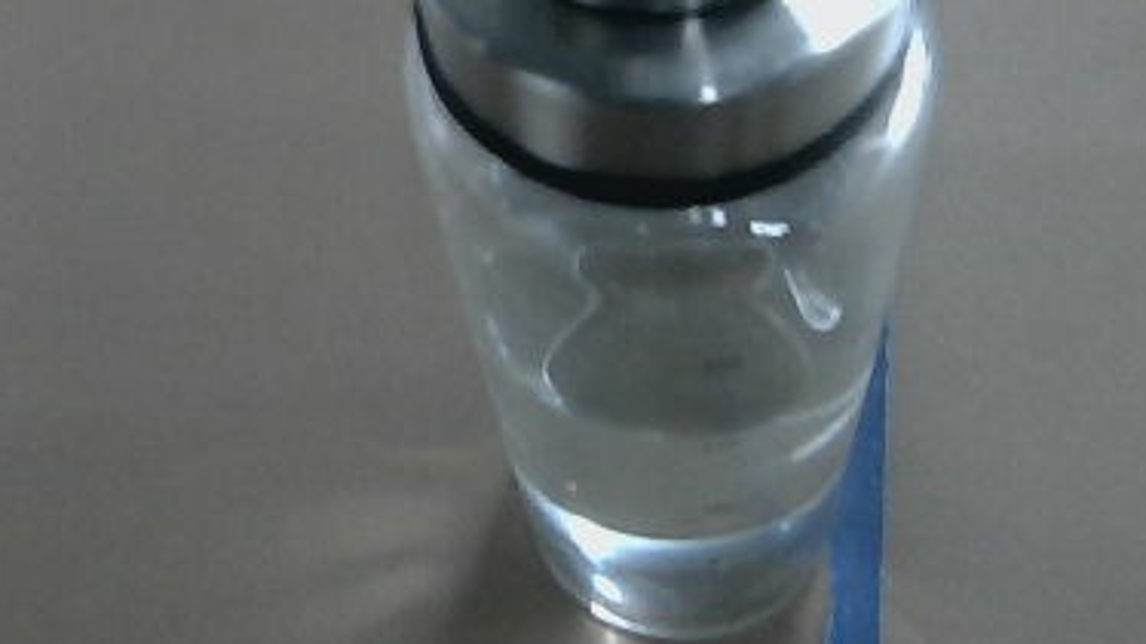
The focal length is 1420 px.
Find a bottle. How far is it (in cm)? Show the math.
Location: (672, 62)
Edge pixels: (414, 29), (919, 20)
Size in pixels = √((919 − 414)² + (29 − 20)²) = 505 px
Physical size ≈ 5.0 cm
Depth = focal length × physical size ÷ size in pixels = 1420 × 5.0 ÷ 505 = 14.1 cm
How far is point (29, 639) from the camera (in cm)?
26.9
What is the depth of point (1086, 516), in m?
0.27
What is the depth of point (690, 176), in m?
0.14
